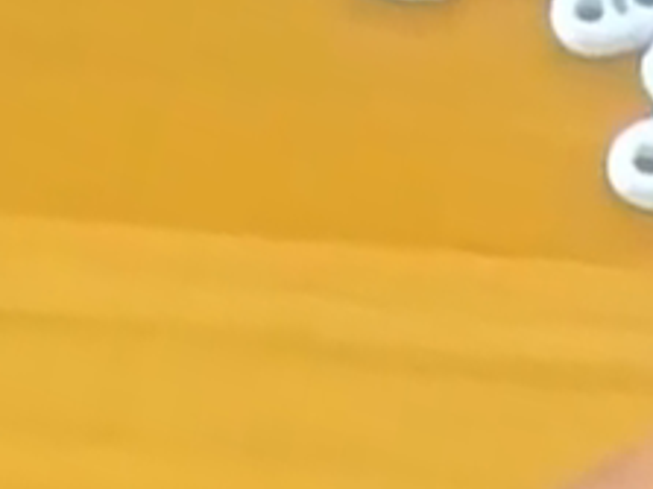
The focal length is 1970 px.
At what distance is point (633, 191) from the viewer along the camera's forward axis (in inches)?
12.54

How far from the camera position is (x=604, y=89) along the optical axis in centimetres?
32.8

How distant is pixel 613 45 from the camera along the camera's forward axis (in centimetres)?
32.9

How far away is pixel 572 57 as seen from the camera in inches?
13.00
